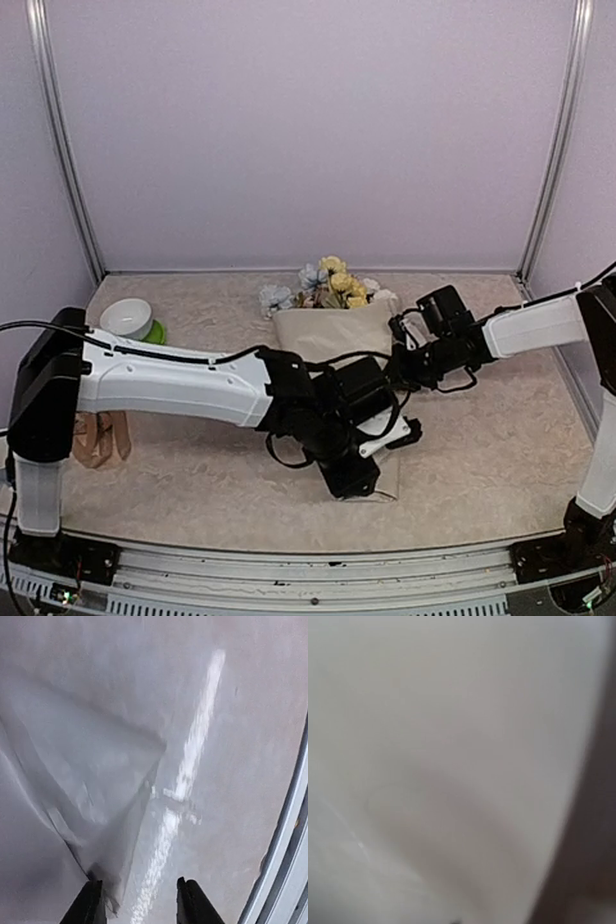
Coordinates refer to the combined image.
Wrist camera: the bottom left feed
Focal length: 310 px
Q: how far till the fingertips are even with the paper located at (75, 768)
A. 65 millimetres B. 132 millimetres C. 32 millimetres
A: A
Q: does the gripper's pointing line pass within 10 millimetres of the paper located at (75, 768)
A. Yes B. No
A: B
